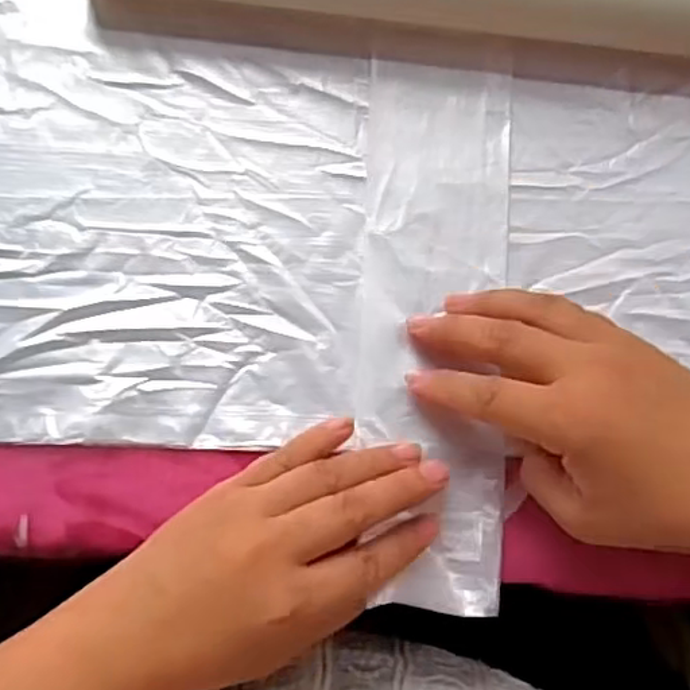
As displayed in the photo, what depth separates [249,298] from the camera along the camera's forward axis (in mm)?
345

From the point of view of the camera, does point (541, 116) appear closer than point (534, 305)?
No

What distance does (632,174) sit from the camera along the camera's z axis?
13.96 inches

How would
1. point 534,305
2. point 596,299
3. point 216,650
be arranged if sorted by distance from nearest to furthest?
point 216,650 → point 534,305 → point 596,299

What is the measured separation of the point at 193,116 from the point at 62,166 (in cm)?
5.9

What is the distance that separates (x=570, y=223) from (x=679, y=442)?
11.7 centimetres

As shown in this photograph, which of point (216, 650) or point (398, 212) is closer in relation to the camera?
point (216, 650)

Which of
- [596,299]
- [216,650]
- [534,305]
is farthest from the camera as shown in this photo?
[596,299]

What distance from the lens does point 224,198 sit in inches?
13.81

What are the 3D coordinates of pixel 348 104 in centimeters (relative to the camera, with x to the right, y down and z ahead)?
(0.2, -10.5, 35.4)

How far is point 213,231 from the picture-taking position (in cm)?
34.9

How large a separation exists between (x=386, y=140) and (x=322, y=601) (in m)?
0.193

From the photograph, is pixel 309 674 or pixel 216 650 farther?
pixel 309 674

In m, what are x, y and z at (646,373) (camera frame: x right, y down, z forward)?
(0.111, 0.011, 0.290)

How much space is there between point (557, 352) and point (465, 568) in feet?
0.321

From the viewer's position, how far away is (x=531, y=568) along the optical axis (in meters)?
0.341

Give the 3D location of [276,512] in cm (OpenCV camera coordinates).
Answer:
(-2.4, 6.1, 29.3)

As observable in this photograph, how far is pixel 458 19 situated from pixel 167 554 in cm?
24.9

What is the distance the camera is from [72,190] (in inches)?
13.74

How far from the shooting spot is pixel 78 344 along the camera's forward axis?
344 millimetres

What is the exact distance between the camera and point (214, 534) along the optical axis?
29.4 cm

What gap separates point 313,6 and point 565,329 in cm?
17.5

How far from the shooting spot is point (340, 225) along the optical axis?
1.145 feet
